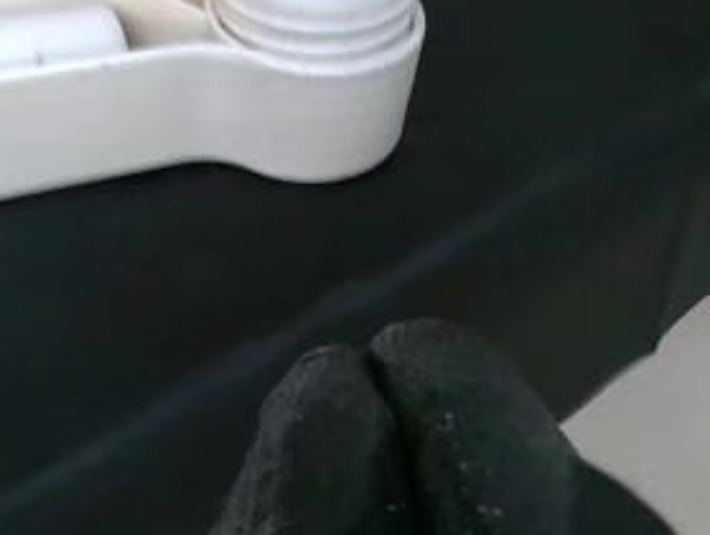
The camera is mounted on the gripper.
**Less than 5 inches from the camera: is that where the spot at (296, 131) is?**
no

**Please tell me the depth of the socket near (311, 90) as seen from the camera. Report lengths in inches.**
10.2

**Compute the depth of the spot at (21, 299) in camera coordinates. Report lengths in inches.**
9.8

**Quick one: depth of the spot at (563, 70)? Report lengths in inches.**
13.7

**Between the spot at (133, 31) and the spot at (629, 324), which is further from where the shot was taken?**
spot at (629, 324)

**So is the spot at (220, 126) further from the camera than 5 inches, would you say?**
yes

**The spot at (72, 228) is less than 4 inches from camera, true?**
no

